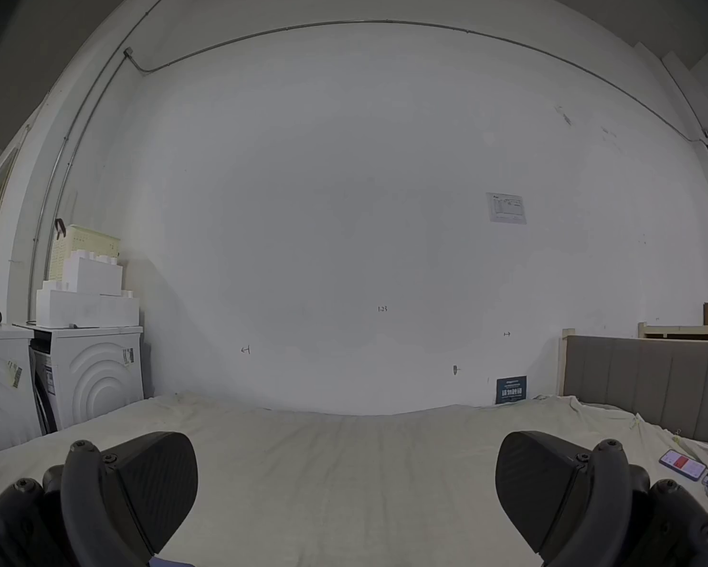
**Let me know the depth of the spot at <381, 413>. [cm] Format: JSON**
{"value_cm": 111.6}

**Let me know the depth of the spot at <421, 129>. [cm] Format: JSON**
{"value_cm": 129.8}

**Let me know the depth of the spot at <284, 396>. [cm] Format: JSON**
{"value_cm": 114.4}

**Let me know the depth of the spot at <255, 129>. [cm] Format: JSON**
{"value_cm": 134.6}

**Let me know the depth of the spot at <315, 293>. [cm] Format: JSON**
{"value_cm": 120.7}

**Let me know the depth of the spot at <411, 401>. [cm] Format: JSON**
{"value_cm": 111.9}

